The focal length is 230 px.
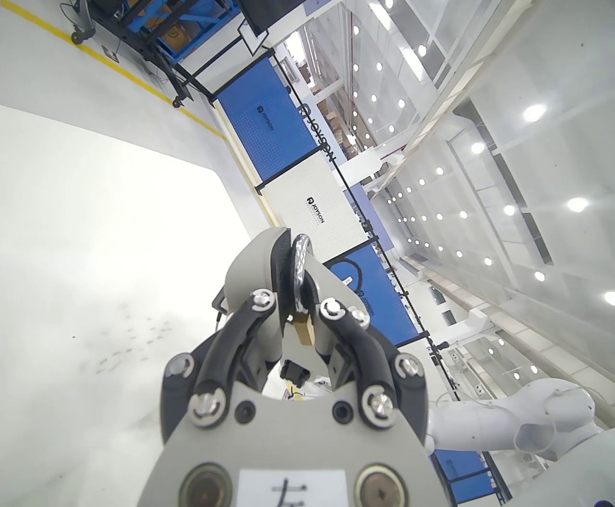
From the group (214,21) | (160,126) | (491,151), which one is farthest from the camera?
(491,151)

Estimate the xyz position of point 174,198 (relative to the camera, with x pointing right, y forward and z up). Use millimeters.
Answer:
(-253, 461, 112)

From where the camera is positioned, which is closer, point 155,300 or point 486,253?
point 155,300

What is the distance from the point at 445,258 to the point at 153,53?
7280 millimetres

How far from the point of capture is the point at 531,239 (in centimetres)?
383.6

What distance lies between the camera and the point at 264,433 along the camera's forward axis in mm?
56

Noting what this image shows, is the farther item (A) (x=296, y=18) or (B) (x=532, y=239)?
(B) (x=532, y=239)

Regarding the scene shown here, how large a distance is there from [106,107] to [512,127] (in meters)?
4.952

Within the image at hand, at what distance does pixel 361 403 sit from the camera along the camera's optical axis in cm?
6.0

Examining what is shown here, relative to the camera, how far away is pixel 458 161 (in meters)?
4.502

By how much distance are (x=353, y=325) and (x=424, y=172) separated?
21.727 ft

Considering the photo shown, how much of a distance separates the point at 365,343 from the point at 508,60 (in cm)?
478.2

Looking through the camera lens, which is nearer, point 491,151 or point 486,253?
point 491,151

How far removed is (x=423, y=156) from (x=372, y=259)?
13.073 ft

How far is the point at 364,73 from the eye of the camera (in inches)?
202.85

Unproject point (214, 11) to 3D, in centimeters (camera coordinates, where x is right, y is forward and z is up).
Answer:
(-82.8, 207.9, 238.4)

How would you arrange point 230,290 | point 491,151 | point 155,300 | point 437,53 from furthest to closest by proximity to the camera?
point 491,151
point 437,53
point 155,300
point 230,290

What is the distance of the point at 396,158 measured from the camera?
5.434 metres

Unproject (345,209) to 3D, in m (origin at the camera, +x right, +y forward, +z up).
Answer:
(0.595, 2.904, 0.557)

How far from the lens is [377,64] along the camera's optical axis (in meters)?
4.665

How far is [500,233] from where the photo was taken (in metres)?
4.405

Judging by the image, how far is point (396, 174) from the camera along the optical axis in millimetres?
6565

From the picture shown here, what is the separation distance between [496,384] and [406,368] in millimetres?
7258
